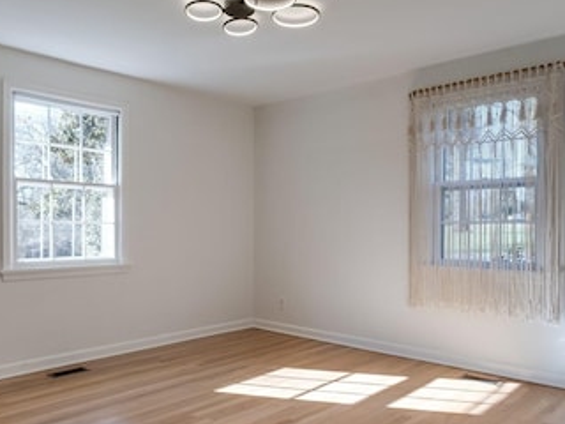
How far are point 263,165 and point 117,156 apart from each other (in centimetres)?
180

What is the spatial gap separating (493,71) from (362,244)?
1.82 meters

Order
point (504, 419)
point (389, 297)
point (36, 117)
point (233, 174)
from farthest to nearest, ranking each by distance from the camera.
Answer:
point (233, 174)
point (389, 297)
point (36, 117)
point (504, 419)

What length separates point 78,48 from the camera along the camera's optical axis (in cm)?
399

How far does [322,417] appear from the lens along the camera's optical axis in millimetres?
3272

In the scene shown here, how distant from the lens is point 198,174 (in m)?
5.47

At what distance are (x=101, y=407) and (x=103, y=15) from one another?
2489 millimetres

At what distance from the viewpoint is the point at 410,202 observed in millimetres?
4782

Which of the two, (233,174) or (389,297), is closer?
(389,297)

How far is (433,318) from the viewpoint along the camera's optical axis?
4.70 metres

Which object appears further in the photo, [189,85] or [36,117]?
[189,85]

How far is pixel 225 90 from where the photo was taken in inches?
212

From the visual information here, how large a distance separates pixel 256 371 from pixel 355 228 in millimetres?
1722

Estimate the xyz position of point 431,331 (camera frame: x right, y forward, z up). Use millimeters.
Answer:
(1239, 4709, -1011)

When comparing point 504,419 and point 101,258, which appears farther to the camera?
point 101,258

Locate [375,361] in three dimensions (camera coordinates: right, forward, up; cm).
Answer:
(77, 467, -127)

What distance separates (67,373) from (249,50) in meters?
2.86

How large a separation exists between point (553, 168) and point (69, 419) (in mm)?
3638

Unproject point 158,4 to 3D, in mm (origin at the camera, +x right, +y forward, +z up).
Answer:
(-762, 3231, 1253)

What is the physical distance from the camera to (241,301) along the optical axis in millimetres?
5951

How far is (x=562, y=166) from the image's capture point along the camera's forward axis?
4.04 metres

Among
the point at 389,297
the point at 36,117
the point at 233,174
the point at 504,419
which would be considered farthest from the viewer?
the point at 233,174

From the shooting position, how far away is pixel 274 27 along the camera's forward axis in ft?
12.2
